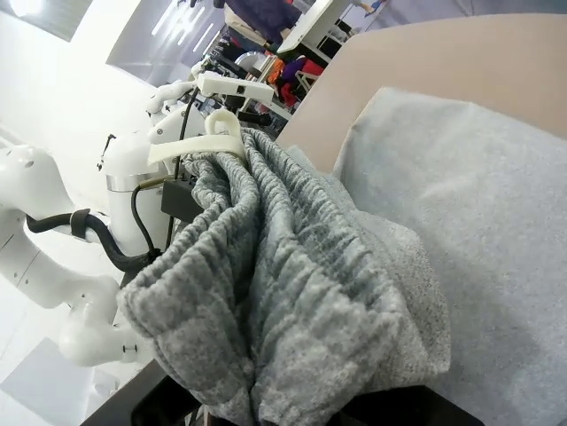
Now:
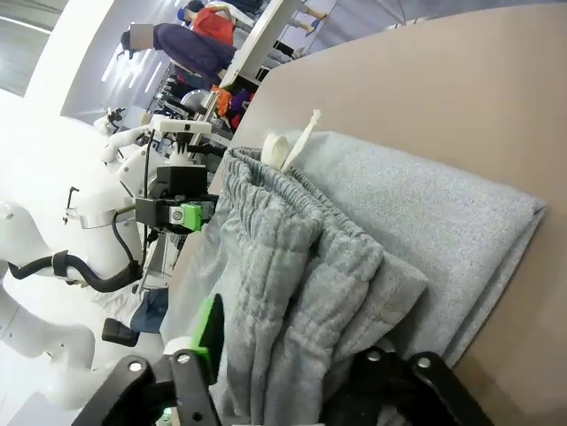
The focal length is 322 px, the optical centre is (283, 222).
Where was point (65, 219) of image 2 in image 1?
[99, 166]
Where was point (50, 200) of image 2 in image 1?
[86, 146]
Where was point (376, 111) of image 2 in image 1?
[522, 90]
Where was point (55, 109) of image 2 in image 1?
[100, 57]
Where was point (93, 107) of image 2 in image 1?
[140, 60]
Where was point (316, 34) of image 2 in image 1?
[376, 16]
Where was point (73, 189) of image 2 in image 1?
[111, 136]
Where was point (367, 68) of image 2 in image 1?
[500, 45]
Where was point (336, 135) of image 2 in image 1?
[472, 106]
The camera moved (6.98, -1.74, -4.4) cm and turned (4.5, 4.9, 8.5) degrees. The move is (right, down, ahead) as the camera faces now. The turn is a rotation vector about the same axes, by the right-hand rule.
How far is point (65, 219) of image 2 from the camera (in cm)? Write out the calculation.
Same point in image 1: (99, 166)
Lens distortion: too large to triangulate
Depth ≈ 227.4 cm
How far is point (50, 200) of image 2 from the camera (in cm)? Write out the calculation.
Same point in image 1: (86, 146)
Lens distortion: too large to triangulate
Depth ≈ 332.2 cm
